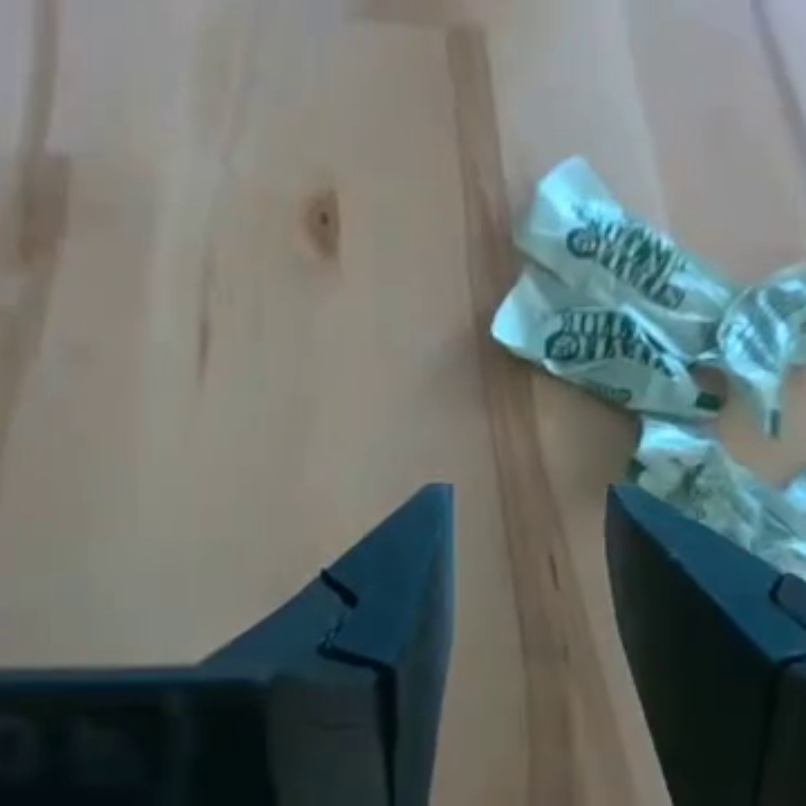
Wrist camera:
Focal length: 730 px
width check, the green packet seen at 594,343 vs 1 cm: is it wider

Yes

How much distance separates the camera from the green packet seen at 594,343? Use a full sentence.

The estimated depth of the green packet seen at 594,343 from the camera is 168 mm.

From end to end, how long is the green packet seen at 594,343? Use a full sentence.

Based on the photo, the length of the green packet seen at 594,343 is estimated at 55 mm.

